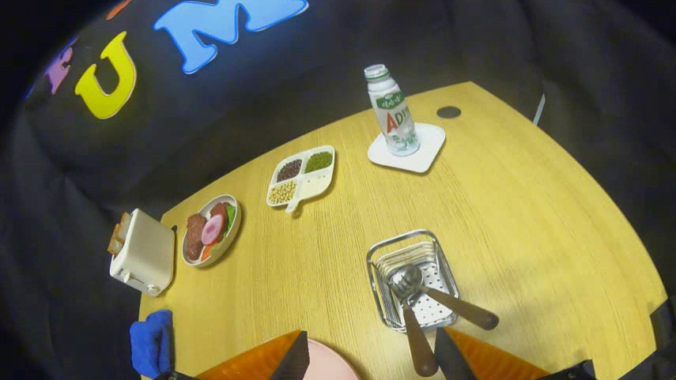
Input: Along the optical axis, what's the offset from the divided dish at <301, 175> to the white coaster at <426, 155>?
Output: -87 mm
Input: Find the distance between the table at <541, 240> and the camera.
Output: 250 mm
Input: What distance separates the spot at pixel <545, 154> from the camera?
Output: 349 mm
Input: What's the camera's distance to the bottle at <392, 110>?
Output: 405 mm
